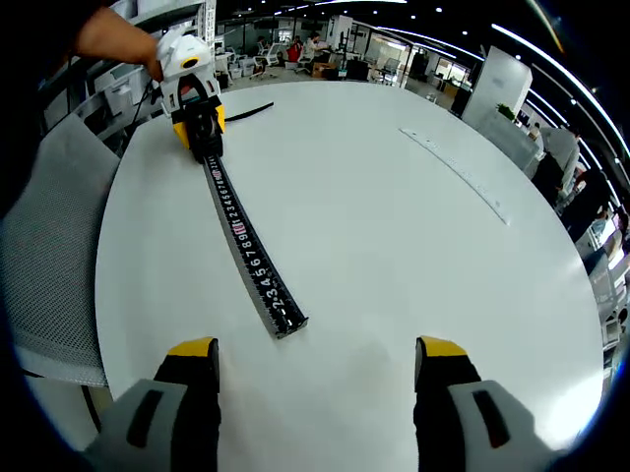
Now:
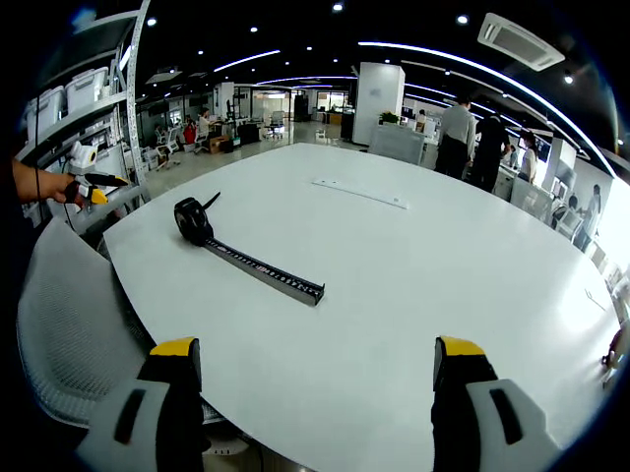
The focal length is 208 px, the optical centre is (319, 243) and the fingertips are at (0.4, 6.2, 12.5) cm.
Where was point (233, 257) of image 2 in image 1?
[219, 194]
